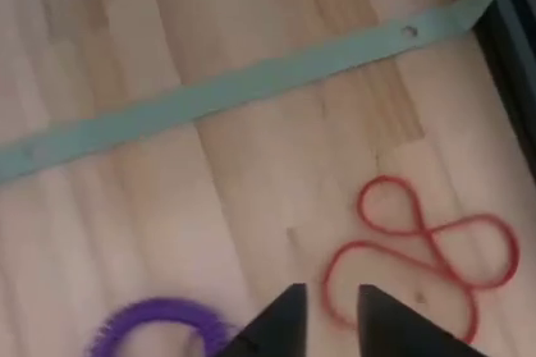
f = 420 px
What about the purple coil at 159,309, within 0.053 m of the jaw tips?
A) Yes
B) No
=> B) No
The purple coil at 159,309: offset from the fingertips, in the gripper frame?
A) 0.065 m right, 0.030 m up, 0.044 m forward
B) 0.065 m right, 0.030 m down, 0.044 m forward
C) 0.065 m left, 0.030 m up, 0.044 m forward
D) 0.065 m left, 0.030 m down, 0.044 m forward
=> D) 0.065 m left, 0.030 m down, 0.044 m forward
